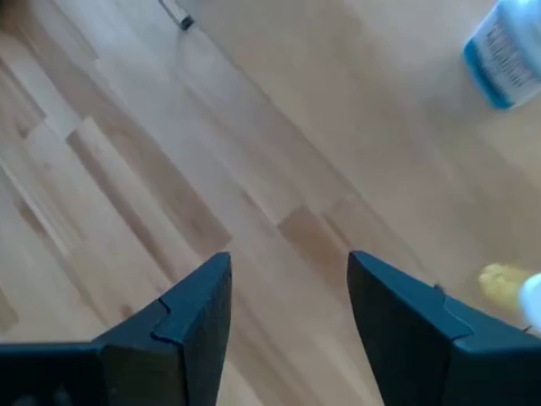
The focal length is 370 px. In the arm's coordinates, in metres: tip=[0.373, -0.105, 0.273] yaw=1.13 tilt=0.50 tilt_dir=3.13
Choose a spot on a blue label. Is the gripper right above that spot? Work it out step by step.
Blue label: at (506, 63)
Where the gripper would land: (329, 247)
Gap right in the picture ≈ 0.097 m
Gap up in the picture ≈ 0.098 m
Picture right, in the arm's axes = (cos(yaw), sin(yaw)) = (cos(1.13), sin(1.13)) = (0.427, 0.904)
Picture up, in the arm's axes = (-sin(yaw), cos(yaw)) = (-0.904, 0.427)
Move = gap right × picture right + gap up × picture up = 0.097 × (0.427, 0.904) + 0.098 × (-0.904, 0.427) = (-0.047, 0.130) m
New position = tip + move = (0.373, -0.105) + (-0.047, 0.130) = (0.326, 0.025) m
Length of the move = √((-0.047)² + 0.130²) = 0.138 m
Lined up (within 0.02 m)? 0.138 ≥ 0.02, so no
